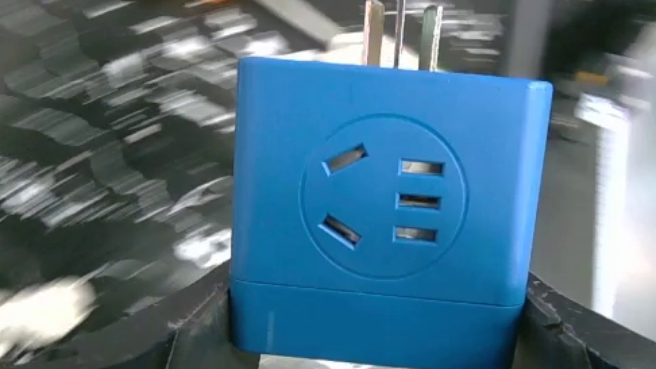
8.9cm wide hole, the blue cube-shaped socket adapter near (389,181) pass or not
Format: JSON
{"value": true}
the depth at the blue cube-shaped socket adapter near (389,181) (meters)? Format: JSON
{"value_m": 0.10}
